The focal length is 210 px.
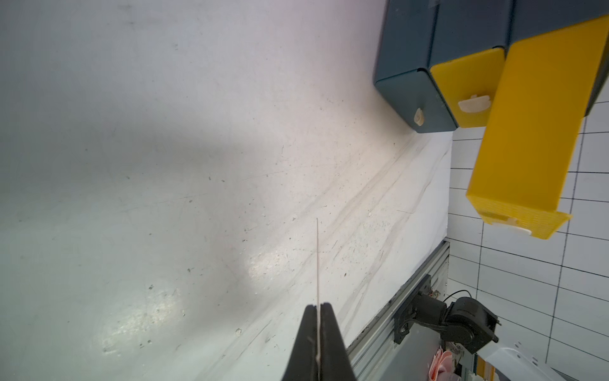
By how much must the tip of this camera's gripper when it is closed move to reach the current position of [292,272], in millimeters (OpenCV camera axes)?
(-22, 36, 145)

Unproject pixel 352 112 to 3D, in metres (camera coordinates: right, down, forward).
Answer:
(0.054, -0.099, 0.288)

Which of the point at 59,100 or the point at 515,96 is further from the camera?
the point at 515,96

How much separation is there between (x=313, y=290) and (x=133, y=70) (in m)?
0.257

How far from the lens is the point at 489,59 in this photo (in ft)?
0.734

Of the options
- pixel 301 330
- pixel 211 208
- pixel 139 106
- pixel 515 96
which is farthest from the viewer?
pixel 515 96

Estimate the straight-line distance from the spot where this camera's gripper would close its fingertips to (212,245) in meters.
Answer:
0.114

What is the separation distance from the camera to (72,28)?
0.361ft

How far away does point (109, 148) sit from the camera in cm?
12.4

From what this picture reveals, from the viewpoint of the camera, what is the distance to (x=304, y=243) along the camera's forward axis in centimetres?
24.9

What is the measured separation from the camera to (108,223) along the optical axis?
12.8 cm

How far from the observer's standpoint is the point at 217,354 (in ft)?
0.610

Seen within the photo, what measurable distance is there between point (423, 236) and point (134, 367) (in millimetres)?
585

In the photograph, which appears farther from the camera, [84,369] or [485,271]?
[485,271]

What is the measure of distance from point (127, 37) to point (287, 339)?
28.2cm

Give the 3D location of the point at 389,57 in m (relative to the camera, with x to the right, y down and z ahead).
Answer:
(0.107, -0.172, 0.295)

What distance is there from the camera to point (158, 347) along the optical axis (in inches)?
6.05

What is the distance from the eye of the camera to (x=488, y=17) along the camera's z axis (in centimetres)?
22.4

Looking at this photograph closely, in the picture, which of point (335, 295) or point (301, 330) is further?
point (335, 295)

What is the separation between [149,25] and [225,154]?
8.5 cm

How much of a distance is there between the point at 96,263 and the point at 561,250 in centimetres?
86.5

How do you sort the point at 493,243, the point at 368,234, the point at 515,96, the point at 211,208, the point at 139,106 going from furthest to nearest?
the point at 493,243 > the point at 368,234 > the point at 515,96 > the point at 211,208 > the point at 139,106

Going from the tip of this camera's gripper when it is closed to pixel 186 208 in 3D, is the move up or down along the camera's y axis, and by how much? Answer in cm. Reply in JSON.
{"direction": "up", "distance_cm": 3.8}

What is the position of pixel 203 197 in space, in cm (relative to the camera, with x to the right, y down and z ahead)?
(-8.4, 0.5, 16.5)

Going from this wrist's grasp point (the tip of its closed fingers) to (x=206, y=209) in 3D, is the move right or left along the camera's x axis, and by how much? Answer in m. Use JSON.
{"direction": "left", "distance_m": 0.084}

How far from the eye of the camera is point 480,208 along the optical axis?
0.220 metres

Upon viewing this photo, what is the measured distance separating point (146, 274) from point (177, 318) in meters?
0.042
